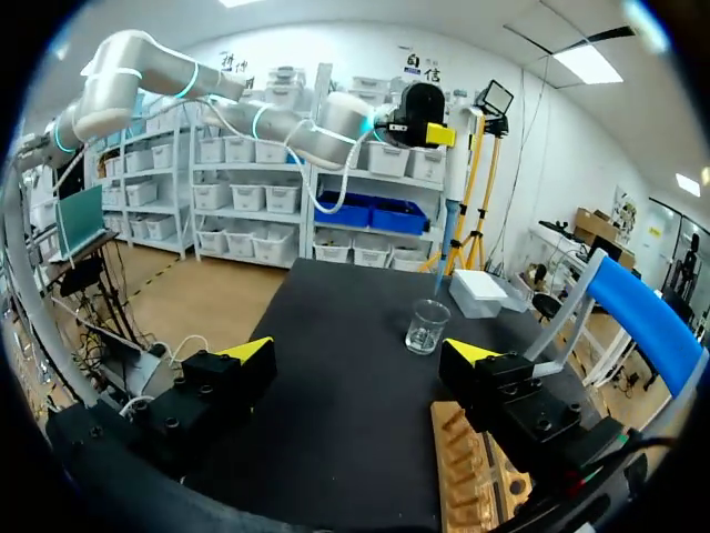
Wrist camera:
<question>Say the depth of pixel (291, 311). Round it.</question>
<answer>0.5 m</answer>
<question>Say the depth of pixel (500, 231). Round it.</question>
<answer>2.3 m</answer>
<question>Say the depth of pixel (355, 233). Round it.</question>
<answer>2.1 m</answer>
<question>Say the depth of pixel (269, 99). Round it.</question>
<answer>1.4 m</answer>
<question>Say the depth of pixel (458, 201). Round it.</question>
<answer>0.3 m</answer>
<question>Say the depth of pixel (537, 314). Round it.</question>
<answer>1.9 m</answer>
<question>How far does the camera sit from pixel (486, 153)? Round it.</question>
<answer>1.9 m</answer>
